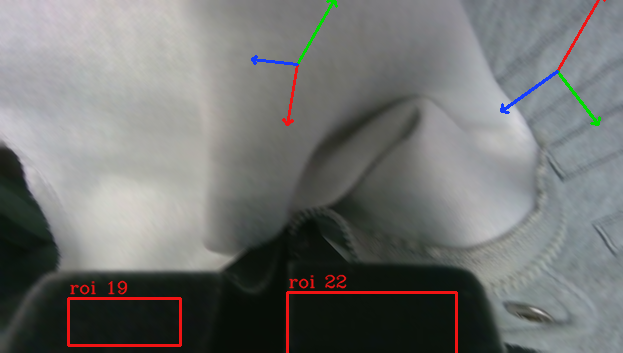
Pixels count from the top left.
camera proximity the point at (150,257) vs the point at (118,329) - the point at (118,329)
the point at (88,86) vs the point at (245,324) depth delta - 5.1 cm
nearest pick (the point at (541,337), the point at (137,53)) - the point at (137,53)
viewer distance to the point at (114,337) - 2.9 cm
